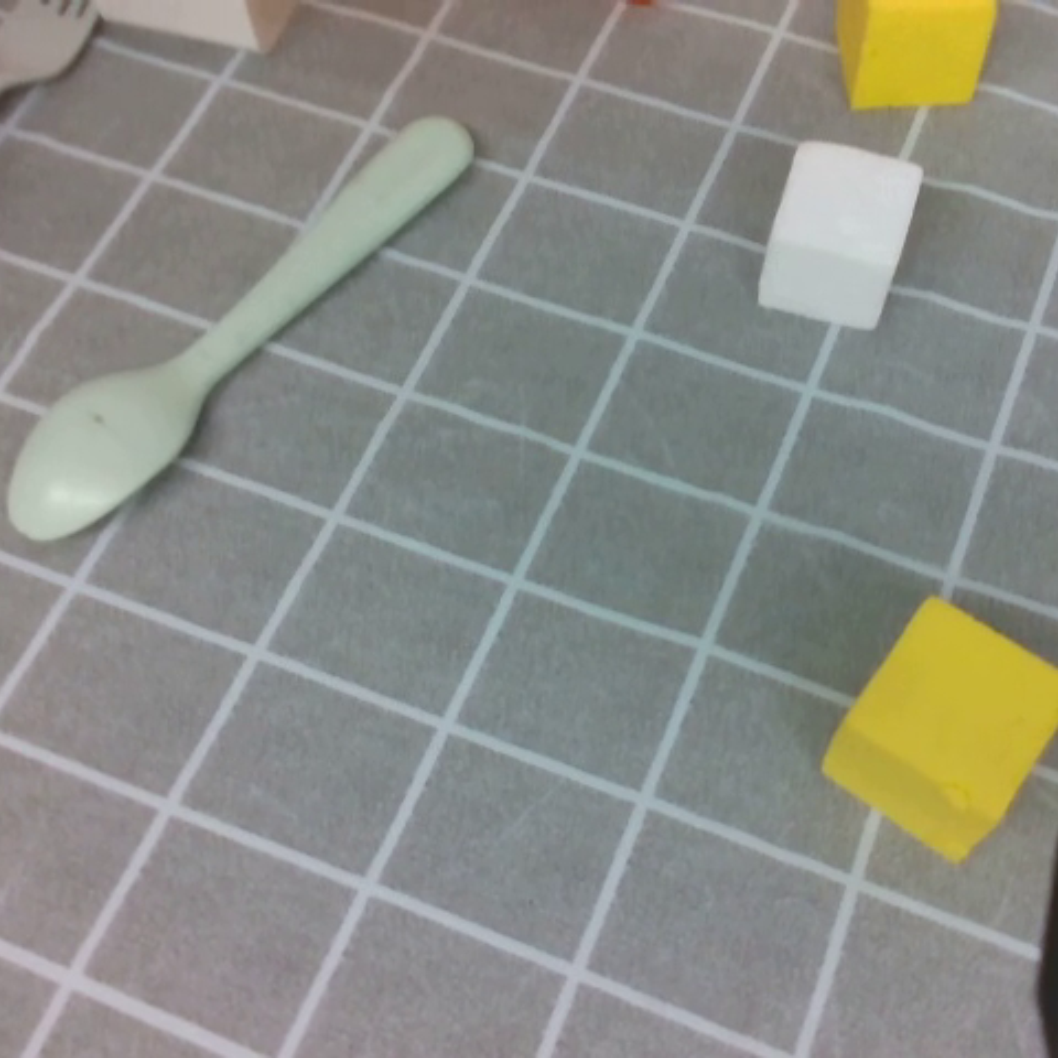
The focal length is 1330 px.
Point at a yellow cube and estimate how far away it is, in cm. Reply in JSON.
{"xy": [957, 715], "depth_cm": 26.5}
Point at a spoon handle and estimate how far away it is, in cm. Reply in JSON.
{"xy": [433, 148], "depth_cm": 36.3}
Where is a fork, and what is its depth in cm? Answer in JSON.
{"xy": [40, 34], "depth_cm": 39.2}
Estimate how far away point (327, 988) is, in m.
0.275
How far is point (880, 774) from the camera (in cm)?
27.5
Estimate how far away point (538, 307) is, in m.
0.352
